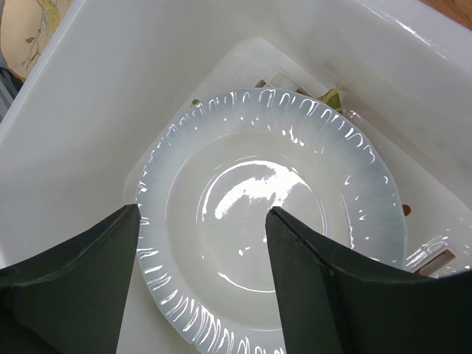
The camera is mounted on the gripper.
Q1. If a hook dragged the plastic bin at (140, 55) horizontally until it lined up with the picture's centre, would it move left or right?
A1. right

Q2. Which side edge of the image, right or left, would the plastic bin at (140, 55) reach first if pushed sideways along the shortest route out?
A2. left

